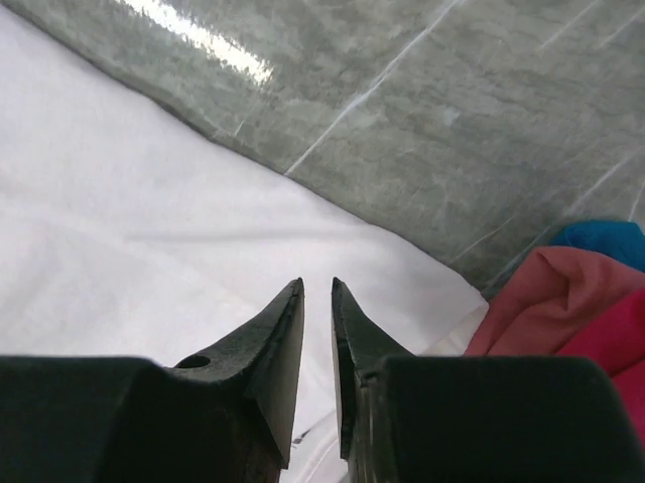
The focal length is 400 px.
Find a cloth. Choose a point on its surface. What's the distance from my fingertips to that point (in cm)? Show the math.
Where the fingertips would meet: pixel (316, 288), depth ≈ 14.9 cm
Cloth: pixel (562, 286), depth ≈ 17.5 cm
Forward = object depth - fingertip depth = 17.5 - 14.9 = 2.6 cm
Right of the fingertips ≈ 10.9 cm
Down from the fingertips ≈ 0.2 cm
Total distance = sqrt(forward^2 + right^2 + down^2) = sqrt(2.6^2 + 10.9^2 + 0.2^2) = 11.2 cm
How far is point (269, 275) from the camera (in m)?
0.213
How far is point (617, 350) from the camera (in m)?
0.149
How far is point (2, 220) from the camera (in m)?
0.201
